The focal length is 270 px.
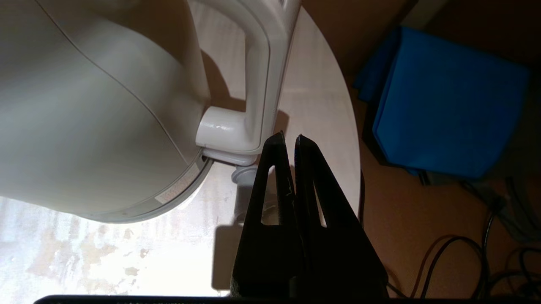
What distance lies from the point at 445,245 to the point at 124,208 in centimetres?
57.6

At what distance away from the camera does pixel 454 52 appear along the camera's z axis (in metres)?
0.506

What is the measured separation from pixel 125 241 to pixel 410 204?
53.5 centimetres

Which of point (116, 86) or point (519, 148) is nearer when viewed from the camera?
point (116, 86)

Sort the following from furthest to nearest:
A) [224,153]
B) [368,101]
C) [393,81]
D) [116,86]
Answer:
[368,101] > [393,81] > [224,153] > [116,86]

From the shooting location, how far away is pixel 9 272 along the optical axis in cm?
19.4

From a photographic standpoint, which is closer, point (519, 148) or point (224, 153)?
point (224, 153)

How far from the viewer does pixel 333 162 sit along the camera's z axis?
0.236m

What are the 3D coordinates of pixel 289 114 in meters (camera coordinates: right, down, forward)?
(0.016, -0.036, 0.251)

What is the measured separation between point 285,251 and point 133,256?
17.7 centimetres

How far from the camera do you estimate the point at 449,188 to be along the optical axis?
0.570 meters

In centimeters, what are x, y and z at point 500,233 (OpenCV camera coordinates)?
(46.3, 16.4, 54.5)

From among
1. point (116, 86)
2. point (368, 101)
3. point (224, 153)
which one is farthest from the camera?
point (368, 101)

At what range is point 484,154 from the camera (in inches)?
21.25

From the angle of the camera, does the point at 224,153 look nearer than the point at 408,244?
Yes

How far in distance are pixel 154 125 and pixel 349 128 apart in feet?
0.597

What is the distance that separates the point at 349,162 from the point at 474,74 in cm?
45.8

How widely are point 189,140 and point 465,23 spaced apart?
0.598m

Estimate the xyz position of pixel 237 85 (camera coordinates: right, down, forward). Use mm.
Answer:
(-33, -63, 256)

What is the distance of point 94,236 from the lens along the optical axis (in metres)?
0.206

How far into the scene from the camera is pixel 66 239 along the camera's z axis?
0.669 ft

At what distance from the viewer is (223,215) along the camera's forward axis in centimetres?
21.6

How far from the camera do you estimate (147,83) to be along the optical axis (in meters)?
0.099
